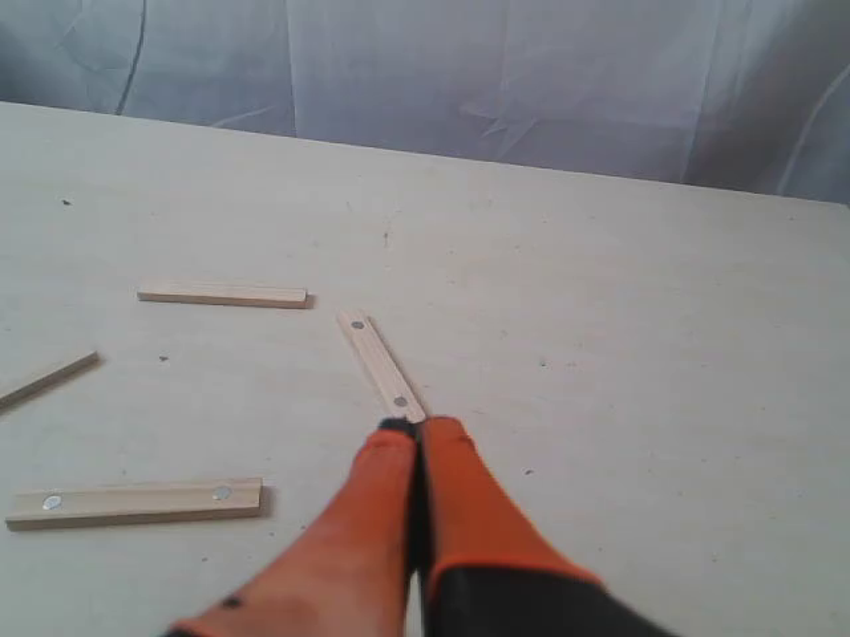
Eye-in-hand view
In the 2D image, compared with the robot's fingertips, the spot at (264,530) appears lower.
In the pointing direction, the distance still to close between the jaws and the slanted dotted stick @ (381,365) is 10.4 inches.
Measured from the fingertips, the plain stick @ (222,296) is 14.0 inches away.
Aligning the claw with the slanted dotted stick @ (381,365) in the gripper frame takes 0.9 inches left and 4.5 inches down.
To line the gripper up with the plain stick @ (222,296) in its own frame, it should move 5.2 inches left and 3.5 inches down.
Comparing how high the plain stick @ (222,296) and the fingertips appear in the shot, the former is higher.
